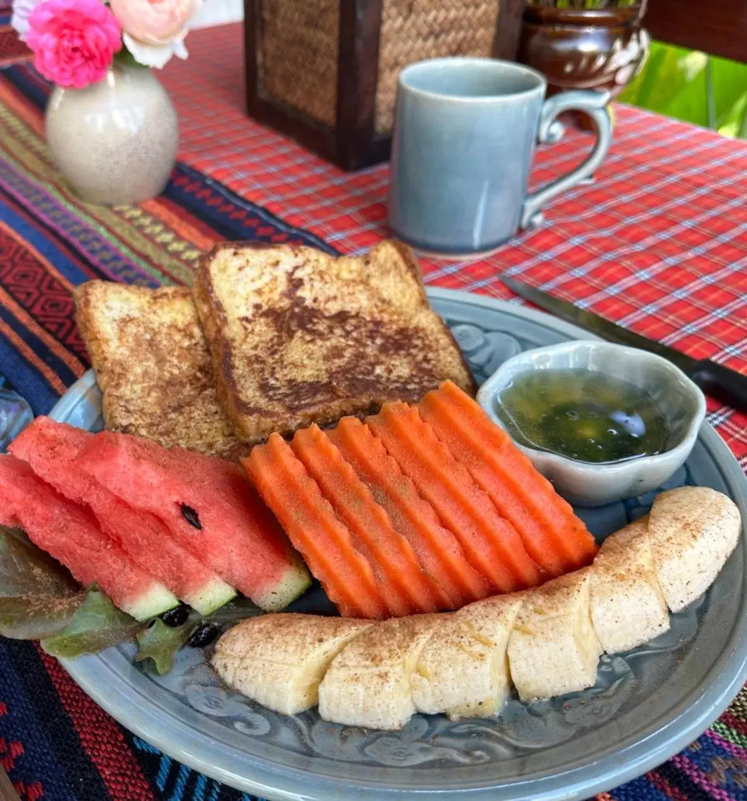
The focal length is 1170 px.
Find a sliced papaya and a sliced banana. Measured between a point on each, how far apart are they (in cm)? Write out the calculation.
Sliced papaya: at (455, 498), depth ≈ 40.0 cm
Sliced banana: at (282, 656), depth ≈ 36.1 cm
Difference in the image plane ≈ 7.2 cm
Depth difference = 40.0 - 36.1 = 3.9 cm
Total distance = √(difference in the image plane² + depth difference²) = √(7.2² + 3.9²) = 8.2 cm
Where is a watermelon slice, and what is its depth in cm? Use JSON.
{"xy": [203, 512], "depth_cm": 39.8}
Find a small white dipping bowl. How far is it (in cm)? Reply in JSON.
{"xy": [618, 368], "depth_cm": 47.6}
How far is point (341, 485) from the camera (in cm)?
39.9
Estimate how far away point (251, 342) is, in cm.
49.5
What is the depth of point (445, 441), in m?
0.416
